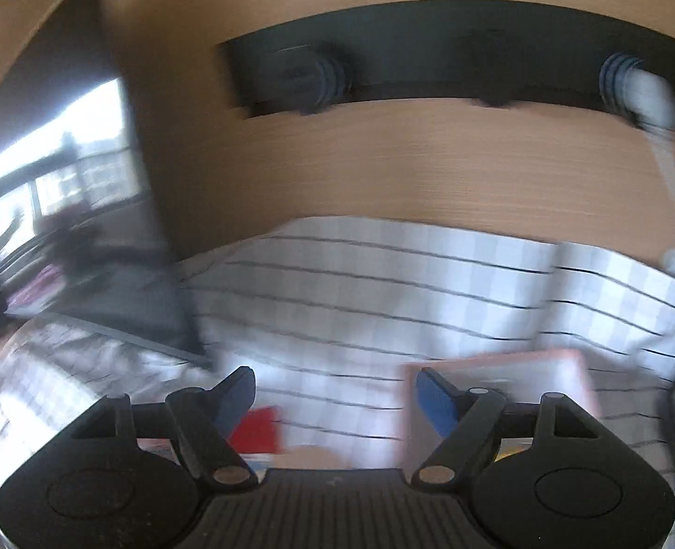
Input: I wonder if the spot at (x=405, y=544) is further away from the camera than the spot at (x=565, y=145). Yes or no?
Output: No.
Input: I wonder if the spot at (x=482, y=88) is further away from the camera than the spot at (x=513, y=206). Yes or no?
Output: No.
Input: Camera distance of the spot at (x=435, y=249)?
Output: Depth: 32.6 cm.
Input: Work out how far the spot at (x=213, y=96) is from the camera's viewpoint.
Output: The spot at (x=213, y=96) sits about 31.7 cm away.
Input: So how far away from us is the spot at (x=224, y=150) in this picture?
Output: Around 35.1 cm.
